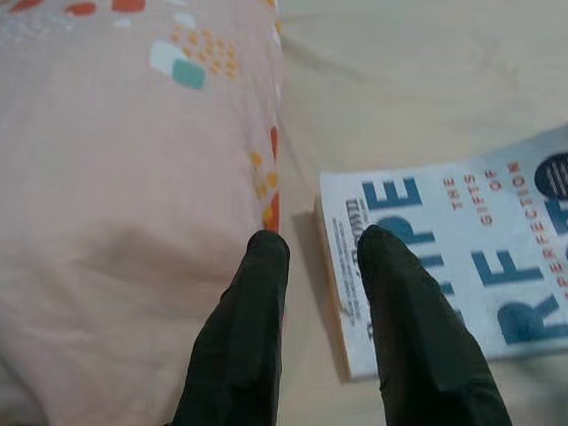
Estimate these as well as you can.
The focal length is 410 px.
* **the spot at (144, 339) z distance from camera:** 0.181 m.
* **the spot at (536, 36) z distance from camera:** 0.523 m.
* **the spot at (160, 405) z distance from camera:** 0.184 m.
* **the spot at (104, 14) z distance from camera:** 0.275 m.
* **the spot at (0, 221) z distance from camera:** 0.166 m.
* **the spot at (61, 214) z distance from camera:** 0.172 m.
